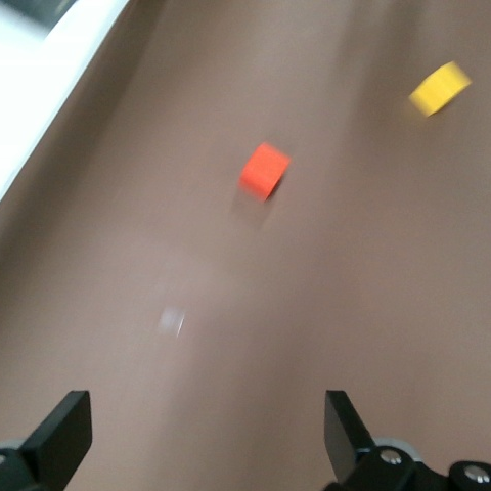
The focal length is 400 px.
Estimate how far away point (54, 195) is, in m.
0.558
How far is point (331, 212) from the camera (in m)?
0.607
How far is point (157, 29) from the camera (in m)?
0.644
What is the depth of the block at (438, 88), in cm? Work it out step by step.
True span ≈ 5.2 cm
Endpoints: (429, 77), (449, 101)
Span in the image = √((449 − 429)² + (101 − 77)²) = 31 px
Distance = focal length × true span ÷ span in the image = 400 × 5.2 ÷ 31 = 67.1 cm
